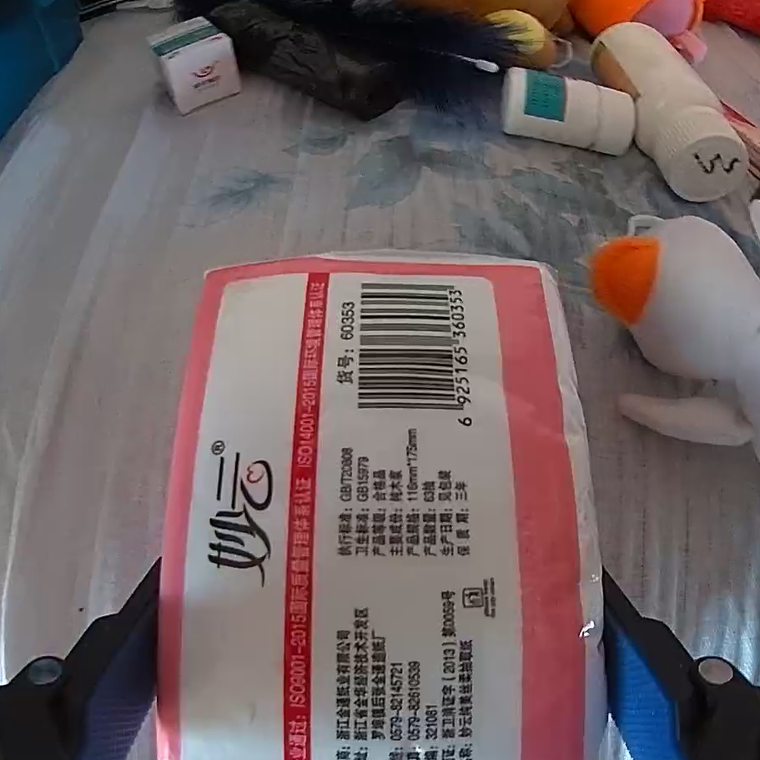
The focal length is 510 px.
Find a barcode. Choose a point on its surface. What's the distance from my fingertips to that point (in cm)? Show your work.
Where the fingertips would meet: pixel (374, 557), depth ≈ 13.1 cm
Barcode: pixel (406, 337), depth ≈ 10.0 cm
Forward = object depth - fingertip depth = 10.0 - 13.1 = -3.1 cm
Right of the fingertips ≈ 0.7 cm
Down from the fingertips ≈ -5.2 cm
Straight-line distance = sqrt(forward^2 + right^2 + down^2) = sqrt((-3.1)^2 + 0.7^2 + (-5.2)^2) = 6.1 cm
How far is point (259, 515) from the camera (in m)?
0.087
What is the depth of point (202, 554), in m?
0.085
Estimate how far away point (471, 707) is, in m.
0.074
